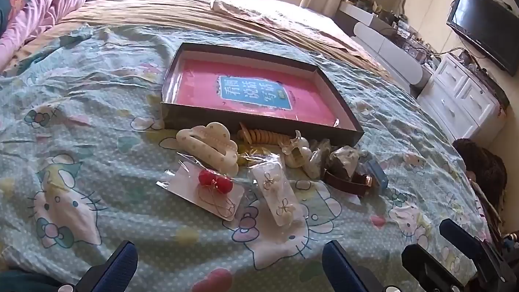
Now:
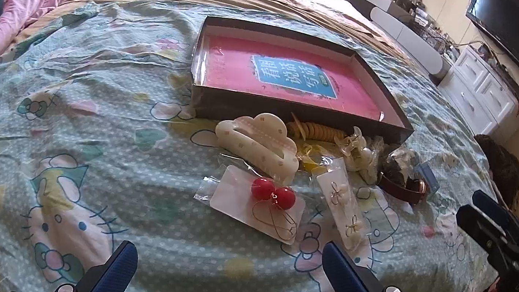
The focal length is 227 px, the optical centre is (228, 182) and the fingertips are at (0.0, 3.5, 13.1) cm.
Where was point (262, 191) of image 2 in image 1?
[205, 178]
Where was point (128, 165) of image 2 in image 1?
[111, 162]
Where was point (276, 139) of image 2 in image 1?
[221, 141]
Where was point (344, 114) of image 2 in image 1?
[296, 122]
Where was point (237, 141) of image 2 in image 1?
[191, 144]
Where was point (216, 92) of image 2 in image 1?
[180, 108]
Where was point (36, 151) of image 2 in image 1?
[41, 152]
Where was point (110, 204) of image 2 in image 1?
[96, 190]
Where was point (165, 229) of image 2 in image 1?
[135, 207]
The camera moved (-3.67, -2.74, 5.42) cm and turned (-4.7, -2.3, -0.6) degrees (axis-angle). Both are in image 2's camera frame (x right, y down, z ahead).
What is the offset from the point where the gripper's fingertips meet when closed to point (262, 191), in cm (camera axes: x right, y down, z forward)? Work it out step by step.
In image 1: (205, 178)
Lens distortion: small
Without the rotation = (205, 178) rotated by (4.7, 2.3, 0.6) degrees = (214, 159)
Parallax in x = 214 - 262 = -48 px
Pixels from centre = 214 - 228 = -14 px
Depth = (focal length * move right - pixels from centre * move ahead) / parallax = (227 * (-3.67) - (-14) * 5.42) / (-48) = (-833.09 - (-75.88)) / (-48) = -757.21 / (-48) = 15.8 cm
Right of the camera = (x - centre x) * depth / focal length = (262 - 228) * 15.8 / 227 = 2.4 cm
Down from the camera = (y - centre y) * depth / focal length = (191 - 182) * 15.8 / 227 = 0.6 cm
Offset = (right, down, depth) - fingertips = (2.4, 0.6, 15.8) - (0.0, 3.5, 13.1) = (2.4, -2.9, 2.7) cm
Would closing now pinch that exact spot? no
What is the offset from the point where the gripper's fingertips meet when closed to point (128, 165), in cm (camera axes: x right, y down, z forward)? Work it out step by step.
In image 1: (111, 162)
Lens distortion: significant, but it mostly cancels in the depth
Without the rotation = (111, 162) rotated by (4.7, 2.3, 0.6) degrees = (121, 142)
Parallax in y = 142 - 165 = -23 px
Pixels from centre = 142 - 182 = -40 px
Depth = (focal length * move down - pixels from centre * move ahead) / parallax = (227 * (-2.74) - (-40) * 5.42) / (-23) = (-621.98 - (-216.8)) / (-23) = -405.18 / (-23) = 17.6 cm
Right of the camera ~ -8.3 cm
Down from the camera ~ -1.4 cm
Offset = (right, down, depth) - fingertips = (-8.3, -1.4, 17.6) - (0.0, 3.5, 13.1) = (-8.3, -4.9, 4.5) cm
Would closing now pinch that exact spot? no
